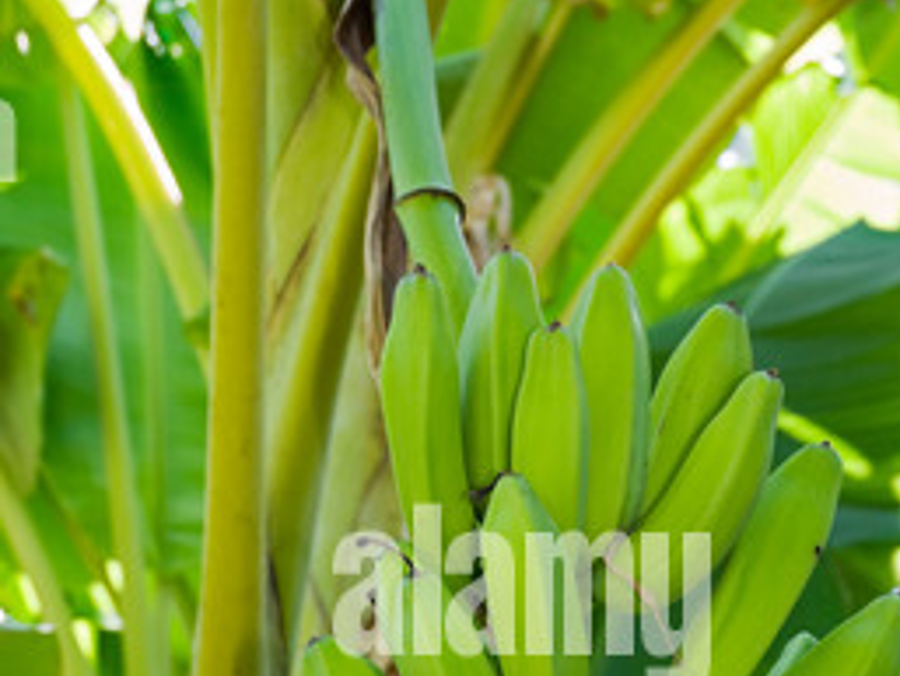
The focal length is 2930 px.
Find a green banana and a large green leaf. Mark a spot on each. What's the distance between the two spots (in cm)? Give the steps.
Green banana: at (425, 411), depth ≈ 145.6 cm
Large green leaf: at (852, 348), depth ≈ 223.7 cm
Offset in the image plane ≈ 31.9 cm
Depth offset = 223.7 - 145.6 = 78.1 cm
Distance = sqrt(offset in the image plane^2 + depth offset^2) = sqrt(31.9^2 + 78.1^2) = 84.4 cm
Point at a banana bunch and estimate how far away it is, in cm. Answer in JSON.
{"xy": [513, 649], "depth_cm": 137.3}
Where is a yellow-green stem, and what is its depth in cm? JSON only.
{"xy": [117, 471], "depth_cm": 230.6}
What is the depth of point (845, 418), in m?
2.221
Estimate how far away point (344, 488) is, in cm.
194.2
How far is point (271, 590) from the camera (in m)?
1.769
